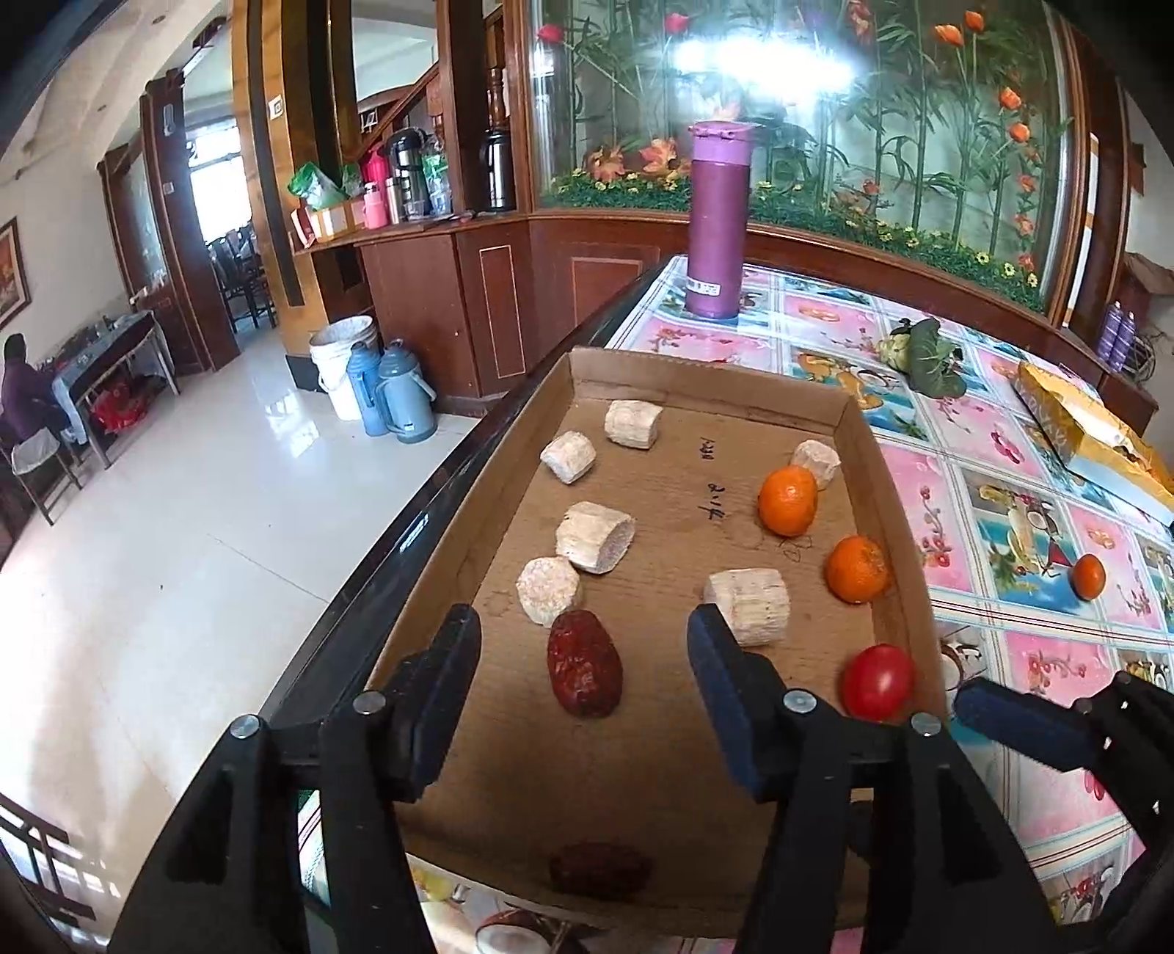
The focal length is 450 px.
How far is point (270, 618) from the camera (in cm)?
103.7
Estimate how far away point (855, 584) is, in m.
0.177
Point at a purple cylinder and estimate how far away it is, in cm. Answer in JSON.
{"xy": [723, 147], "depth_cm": 32.3}
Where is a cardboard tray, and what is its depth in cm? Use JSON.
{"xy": [532, 780], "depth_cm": 14.1}
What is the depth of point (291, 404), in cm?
190.4
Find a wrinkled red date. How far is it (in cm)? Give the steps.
Pixel: (585, 664)
Opposite edges: (548, 663), (621, 663)
Size in pixels = 621 - 548 = 73 px
True size: about 2.7 cm
Distance = focal length * true size / size in pixels = 450 * 2.7 / 73 = 16.6 cm
